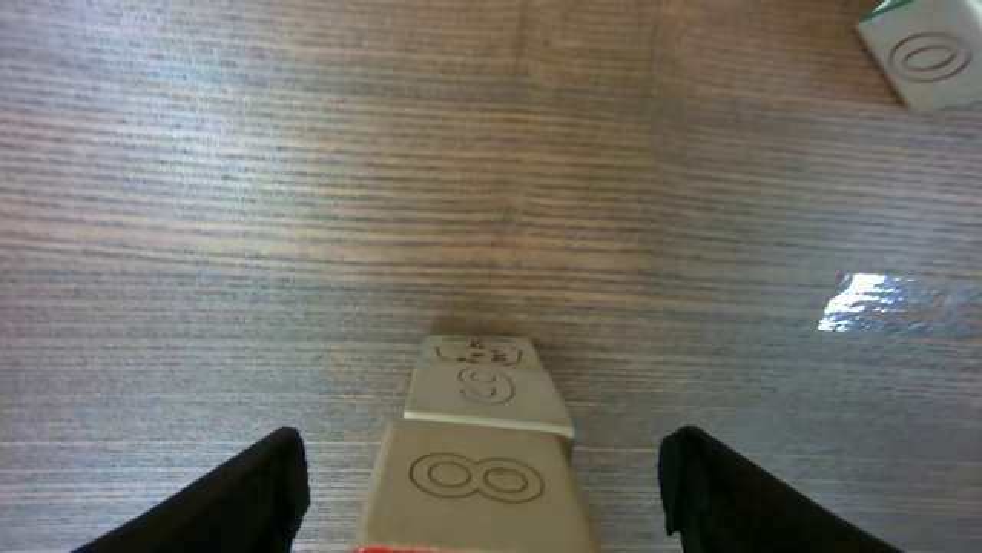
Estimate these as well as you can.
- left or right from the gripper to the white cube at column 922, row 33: right
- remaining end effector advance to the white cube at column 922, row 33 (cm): 6
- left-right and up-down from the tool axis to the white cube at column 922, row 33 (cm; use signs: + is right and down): 10, -7
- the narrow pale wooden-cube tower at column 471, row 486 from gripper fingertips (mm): 29
